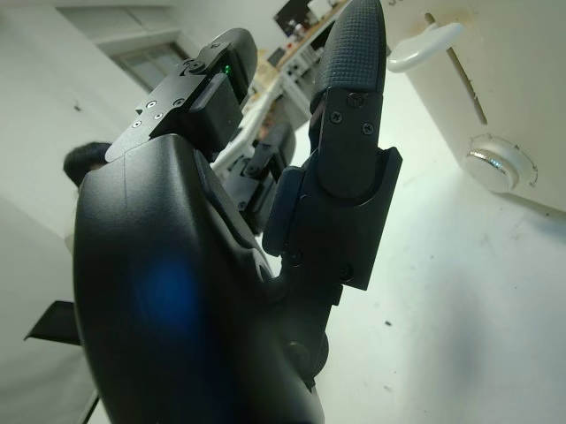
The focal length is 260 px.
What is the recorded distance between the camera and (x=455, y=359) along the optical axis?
13.7 cm

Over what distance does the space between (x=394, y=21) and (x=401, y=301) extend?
0.550ft

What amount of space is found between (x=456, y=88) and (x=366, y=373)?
0.172 meters

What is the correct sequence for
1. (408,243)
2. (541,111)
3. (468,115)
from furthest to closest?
(408,243), (468,115), (541,111)

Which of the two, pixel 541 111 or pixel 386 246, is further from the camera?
pixel 386 246

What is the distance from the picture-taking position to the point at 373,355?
0.169 meters

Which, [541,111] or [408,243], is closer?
[541,111]

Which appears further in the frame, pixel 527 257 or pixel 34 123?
pixel 34 123

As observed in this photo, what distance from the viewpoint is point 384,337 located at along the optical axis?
0.563ft

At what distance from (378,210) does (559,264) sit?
0.440 ft

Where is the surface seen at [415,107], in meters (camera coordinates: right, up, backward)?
(0.172, 0.121, -0.324)

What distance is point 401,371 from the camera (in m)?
0.152

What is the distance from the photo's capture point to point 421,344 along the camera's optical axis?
0.154 meters

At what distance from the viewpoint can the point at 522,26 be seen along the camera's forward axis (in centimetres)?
8.4

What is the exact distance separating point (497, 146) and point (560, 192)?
3.6 cm

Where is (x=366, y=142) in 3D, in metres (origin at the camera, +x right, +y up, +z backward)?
(0.025, 0.017, -0.071)

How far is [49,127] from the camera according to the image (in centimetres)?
155.5

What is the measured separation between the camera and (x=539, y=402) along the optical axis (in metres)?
0.105

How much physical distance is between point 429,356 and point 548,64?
147mm

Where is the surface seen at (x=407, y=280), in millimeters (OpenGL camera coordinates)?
(93, -53, -185)

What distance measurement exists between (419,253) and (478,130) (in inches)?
3.61

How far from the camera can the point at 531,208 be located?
0.156 m

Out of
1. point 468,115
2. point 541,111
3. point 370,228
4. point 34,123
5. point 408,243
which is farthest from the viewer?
point 34,123
